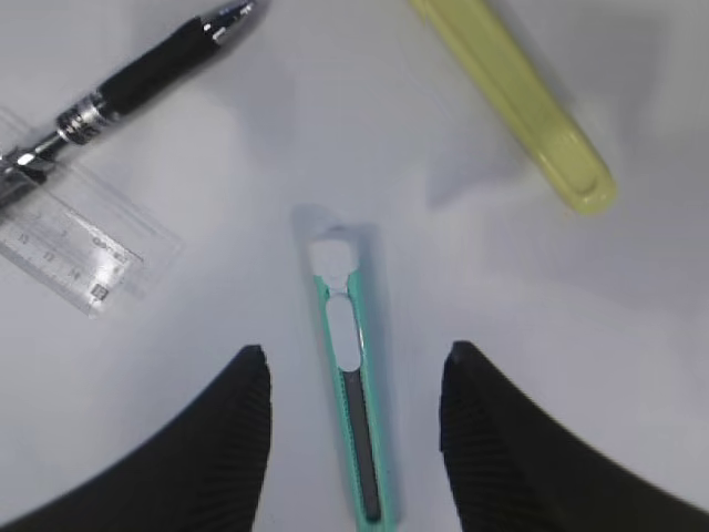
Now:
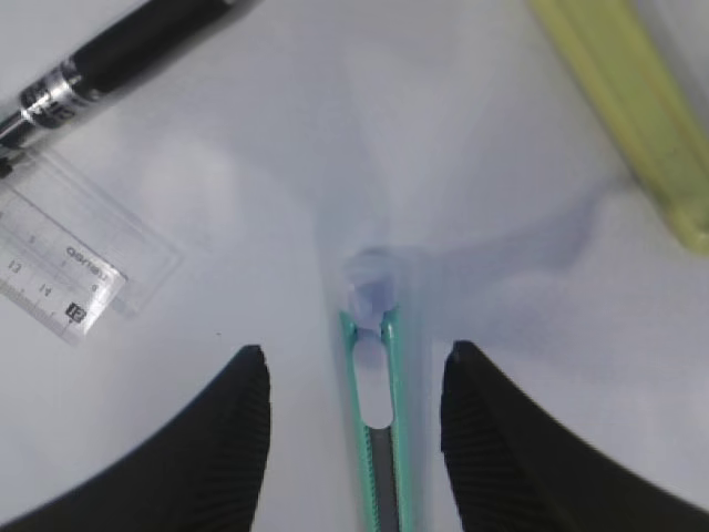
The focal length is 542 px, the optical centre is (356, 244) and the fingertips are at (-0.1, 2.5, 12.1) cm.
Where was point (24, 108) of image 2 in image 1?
[60, 128]
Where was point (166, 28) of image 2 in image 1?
[173, 62]
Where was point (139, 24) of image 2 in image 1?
[152, 60]
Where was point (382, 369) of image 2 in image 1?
[350, 319]
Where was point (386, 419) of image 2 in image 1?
[355, 362]
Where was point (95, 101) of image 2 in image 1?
[116, 121]
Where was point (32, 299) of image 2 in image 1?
[62, 283]
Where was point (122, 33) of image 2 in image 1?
[139, 67]
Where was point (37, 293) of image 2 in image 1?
[66, 277]
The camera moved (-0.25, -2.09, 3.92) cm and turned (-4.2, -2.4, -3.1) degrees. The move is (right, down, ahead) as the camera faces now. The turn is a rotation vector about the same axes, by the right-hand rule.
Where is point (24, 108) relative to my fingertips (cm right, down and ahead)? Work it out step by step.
Match in image 1: (60, 128)
Lens distortion: small
With the camera's turn undone = (60, 128) rotated by (4.2, 2.4, 3.1) degrees = (91, 73)
Shift in x = 91 - 24 = 67 px
Pixels from centre = 91 - 356 = -265 px
Depth = (focal length * move right - pixels from centre * move ahead) / shift = (542 * (-0.25) - (-265) * 3.92) / 67 = (-135.5 - (-1038.8)) / 67 = 903.3 / 67 = 13.5 cm
Right of the camera = (x - centre x) * depth / focal length = (24 - 356) * 13.5 / 542 = -8.3 cm
Down from the camera = (y - centre y) * depth / focal length = (108 - 244) * 13.5 / 542 = -3.4 cm
Offset = (right, down, depth) - fingertips = (-8.3, -3.4, 13.5) - (-0.1, 2.5, 12.1) = (-8.2, -5.9, 1.4) cm
If I closed now, would that point be between the fingertips? no
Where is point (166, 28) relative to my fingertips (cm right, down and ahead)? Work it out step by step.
Match in image 1: (173, 62)
Lens distortion: small
With the camera's turn undone = (173, 62) rotated by (4.2, 2.4, 3.1) degrees = (204, 10)
Shift in x = 204 - 166 = 38 px
Pixels from centre = 204 - 356 = -152 px
Depth = (focal length * move right - pixels from centre * move ahead) / shift = (542 * (-0.25) - (-152) * 3.92) / 38 = (-135.5 - (-595.84)) / 38 = 460.34 / 38 = 12.1 cm
Right of the camera = (x - centre x) * depth / focal length = (166 - 356) * 12.1 / 542 = -4.2 cm
Down from the camera = (y - centre y) * depth / focal length = (28 - 244) * 12.1 / 542 = -4.8 cm
Offset = (right, down, depth) - fingertips = (-4.2, -4.8, 12.1) - (-0.1, 2.5, 12.1) = (-4.1, -7.3, 0.0) cm
If I closed now, would that point be between the fingertips? no
